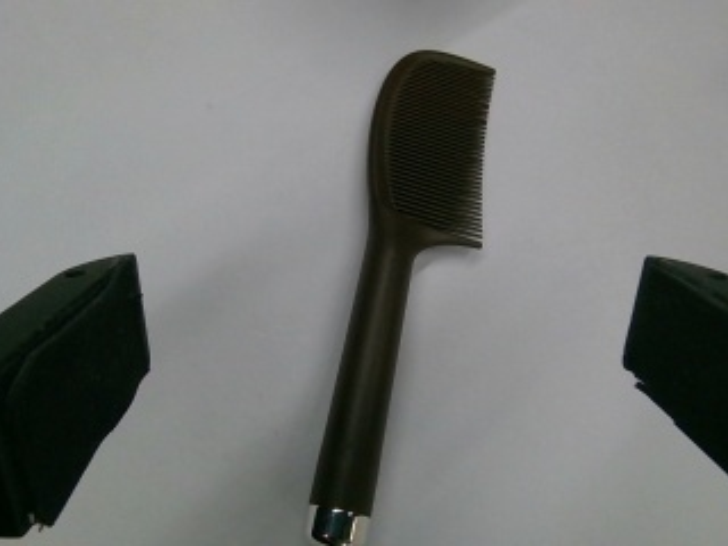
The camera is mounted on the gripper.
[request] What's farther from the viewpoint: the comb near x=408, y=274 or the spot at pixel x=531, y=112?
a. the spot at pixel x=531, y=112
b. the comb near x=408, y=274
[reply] a.
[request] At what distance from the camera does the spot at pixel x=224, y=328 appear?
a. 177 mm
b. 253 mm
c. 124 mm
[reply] a.
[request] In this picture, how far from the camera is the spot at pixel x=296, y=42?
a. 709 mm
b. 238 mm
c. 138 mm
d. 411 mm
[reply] b.
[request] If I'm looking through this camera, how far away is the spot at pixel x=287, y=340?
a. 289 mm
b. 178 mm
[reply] b.
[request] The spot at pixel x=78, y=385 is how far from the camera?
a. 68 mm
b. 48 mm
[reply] a.
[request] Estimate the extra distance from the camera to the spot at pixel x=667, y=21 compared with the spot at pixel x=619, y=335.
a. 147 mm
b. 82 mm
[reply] b.
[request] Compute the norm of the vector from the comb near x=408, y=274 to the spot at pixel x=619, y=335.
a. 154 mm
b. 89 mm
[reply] b.
